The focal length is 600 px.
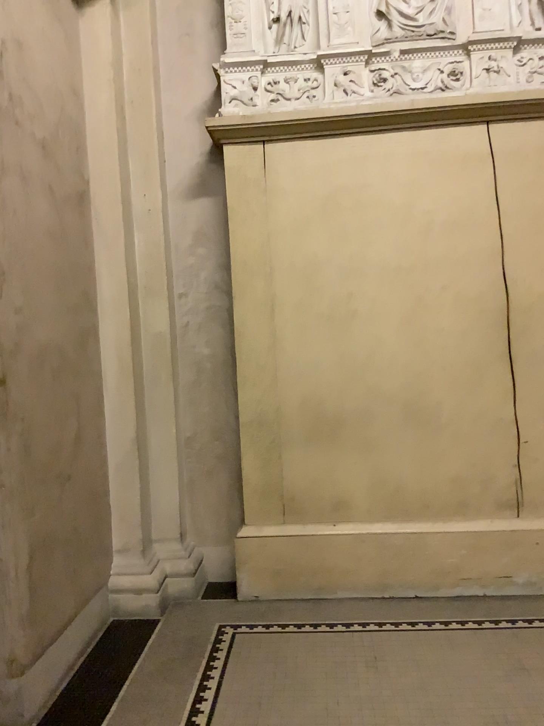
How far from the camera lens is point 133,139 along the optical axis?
3.41 meters

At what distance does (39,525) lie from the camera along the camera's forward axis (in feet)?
8.15

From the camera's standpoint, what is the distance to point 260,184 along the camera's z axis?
132 inches

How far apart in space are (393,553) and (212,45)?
3.15m

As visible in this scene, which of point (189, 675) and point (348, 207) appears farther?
point (348, 207)

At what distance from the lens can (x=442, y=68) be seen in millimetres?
3283

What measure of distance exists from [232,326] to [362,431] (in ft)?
3.06

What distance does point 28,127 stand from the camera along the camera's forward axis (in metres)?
2.55

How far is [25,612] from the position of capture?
7.81ft

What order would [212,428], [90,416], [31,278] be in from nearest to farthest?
[31,278], [90,416], [212,428]

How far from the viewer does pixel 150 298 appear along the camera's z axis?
11.4ft

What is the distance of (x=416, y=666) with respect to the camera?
2590 mm

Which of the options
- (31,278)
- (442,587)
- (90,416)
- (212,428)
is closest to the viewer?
(31,278)

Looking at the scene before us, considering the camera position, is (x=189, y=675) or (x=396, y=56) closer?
(x=189, y=675)

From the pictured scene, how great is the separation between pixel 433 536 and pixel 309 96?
2.51 metres

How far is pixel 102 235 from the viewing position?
3240 millimetres

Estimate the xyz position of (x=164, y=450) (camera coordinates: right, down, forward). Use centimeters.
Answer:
(-63, 56, 355)

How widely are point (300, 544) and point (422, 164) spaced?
2.18 metres

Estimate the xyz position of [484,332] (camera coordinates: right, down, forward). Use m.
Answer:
(1.16, -0.13, 3.28)

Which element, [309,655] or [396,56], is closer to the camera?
[309,655]

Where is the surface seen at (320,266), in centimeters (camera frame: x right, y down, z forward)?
(27, -49, 334)

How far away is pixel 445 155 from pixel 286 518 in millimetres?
2179

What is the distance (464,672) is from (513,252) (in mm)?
2067
